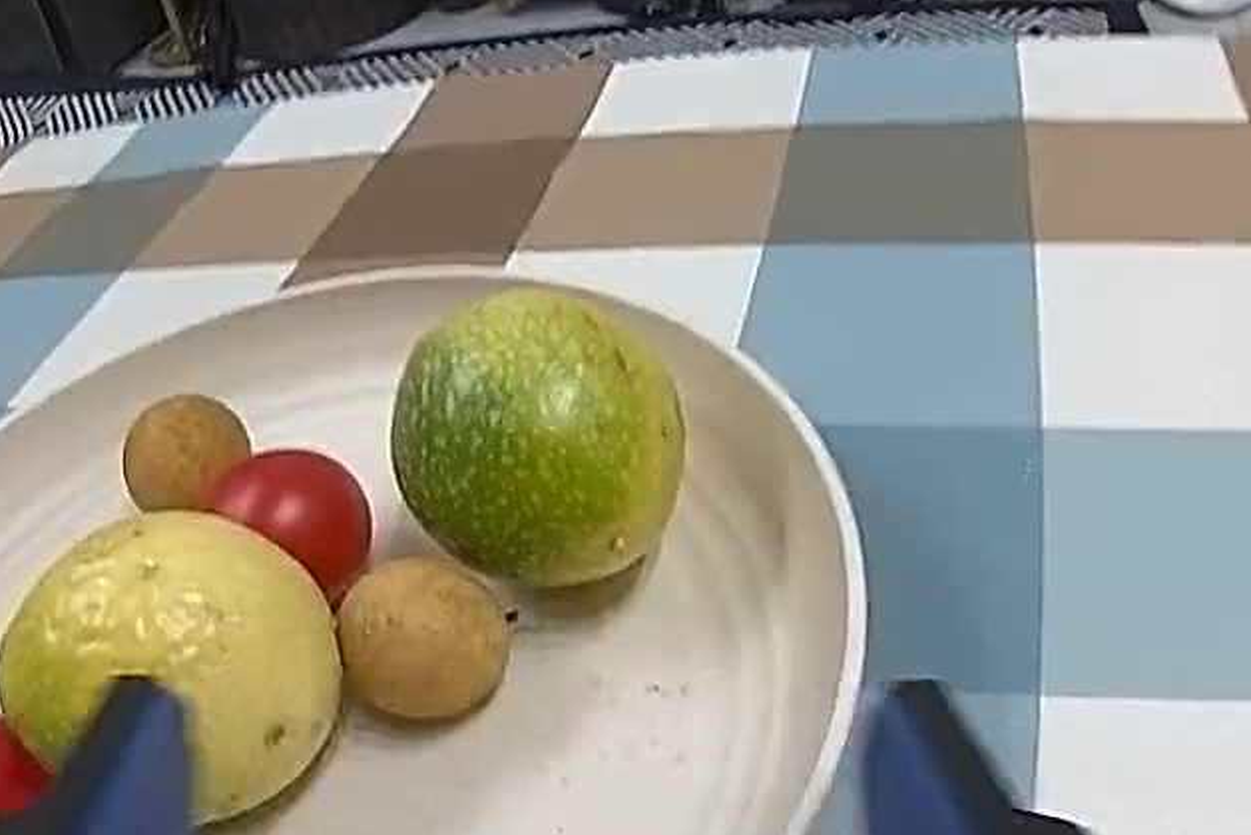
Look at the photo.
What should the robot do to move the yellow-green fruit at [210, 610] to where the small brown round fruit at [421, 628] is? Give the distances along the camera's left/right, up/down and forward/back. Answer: 3.1 cm right / 0.5 cm down / 1.4 cm forward
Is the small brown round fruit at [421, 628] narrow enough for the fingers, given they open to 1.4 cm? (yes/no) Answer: No
